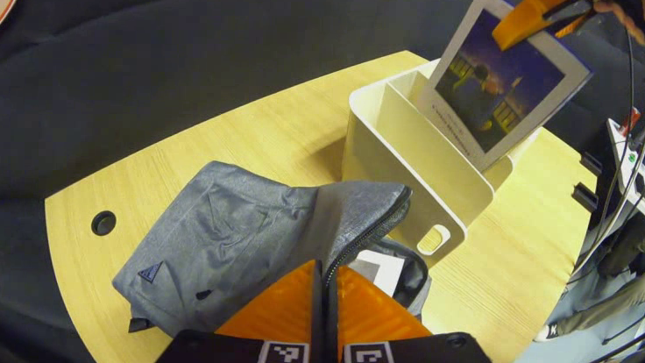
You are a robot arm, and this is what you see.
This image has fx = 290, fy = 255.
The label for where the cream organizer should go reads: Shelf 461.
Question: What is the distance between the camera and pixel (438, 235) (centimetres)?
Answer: 42.5 centimetres.

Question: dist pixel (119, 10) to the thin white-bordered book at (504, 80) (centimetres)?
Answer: 50.3 centimetres.

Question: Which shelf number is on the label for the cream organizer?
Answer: The label says the cream organizer should go on shelf 461.

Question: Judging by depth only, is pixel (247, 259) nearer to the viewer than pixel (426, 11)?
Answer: Yes.

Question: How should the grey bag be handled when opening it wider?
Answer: Hold the fabric gently beside the zipper and pull the opening apart slowly so the cloth doesn't snag.

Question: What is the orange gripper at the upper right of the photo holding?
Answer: A flat white-bordered book or cover

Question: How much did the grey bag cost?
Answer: Can't tell from the photo

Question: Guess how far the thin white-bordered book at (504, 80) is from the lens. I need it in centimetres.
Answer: 25.1 centimetres.

